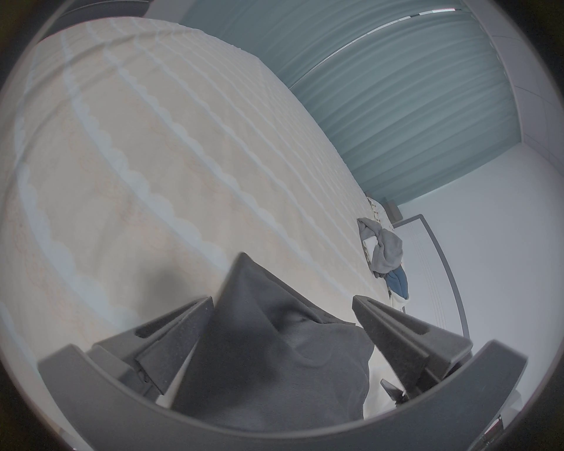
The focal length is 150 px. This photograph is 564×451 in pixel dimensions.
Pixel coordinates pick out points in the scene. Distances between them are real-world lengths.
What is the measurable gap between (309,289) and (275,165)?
0.200 metres

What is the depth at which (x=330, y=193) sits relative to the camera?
424mm

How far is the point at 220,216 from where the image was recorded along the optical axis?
13.9 cm

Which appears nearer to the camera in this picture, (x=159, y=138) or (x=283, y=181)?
(x=159, y=138)

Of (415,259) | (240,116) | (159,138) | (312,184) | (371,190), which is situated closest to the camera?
(159,138)

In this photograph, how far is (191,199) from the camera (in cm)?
12.2

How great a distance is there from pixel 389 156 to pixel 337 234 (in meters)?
1.475

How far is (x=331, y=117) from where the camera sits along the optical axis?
115.2cm

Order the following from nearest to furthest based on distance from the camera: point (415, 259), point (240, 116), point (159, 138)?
point (159, 138)
point (240, 116)
point (415, 259)

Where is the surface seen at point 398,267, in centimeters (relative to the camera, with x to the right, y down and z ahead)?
(56.1, 20.1, 60.6)

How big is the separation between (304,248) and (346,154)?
148.0cm

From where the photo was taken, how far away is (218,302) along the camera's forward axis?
0.336ft

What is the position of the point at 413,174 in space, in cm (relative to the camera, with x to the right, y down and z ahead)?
(139.9, -54.1, 125.3)

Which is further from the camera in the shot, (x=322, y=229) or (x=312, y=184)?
(x=312, y=184)

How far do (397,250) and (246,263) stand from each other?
577 mm

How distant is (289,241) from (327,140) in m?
0.986

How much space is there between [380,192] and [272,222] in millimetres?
1790

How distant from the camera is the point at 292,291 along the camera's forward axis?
0.163 meters

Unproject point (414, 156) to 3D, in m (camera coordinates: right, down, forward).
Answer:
(1.320, -0.688, 1.129)

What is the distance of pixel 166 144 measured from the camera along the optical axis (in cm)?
11.6

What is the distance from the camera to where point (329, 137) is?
50.55 inches

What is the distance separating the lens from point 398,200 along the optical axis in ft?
4.947

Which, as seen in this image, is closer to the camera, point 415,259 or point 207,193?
point 207,193
